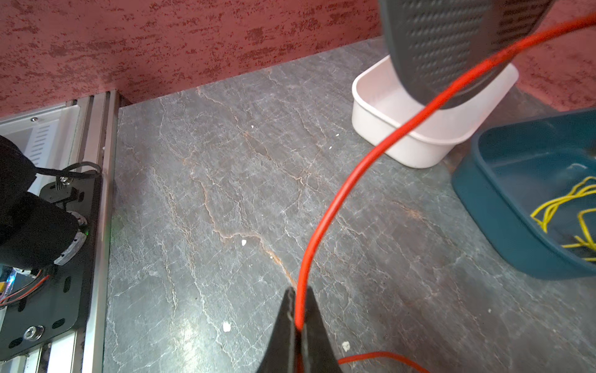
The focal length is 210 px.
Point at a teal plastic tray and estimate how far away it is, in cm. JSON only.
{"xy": [503, 222], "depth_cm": 21.2}
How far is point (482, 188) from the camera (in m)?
0.227
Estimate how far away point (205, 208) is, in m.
0.279
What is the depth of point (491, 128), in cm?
24.7
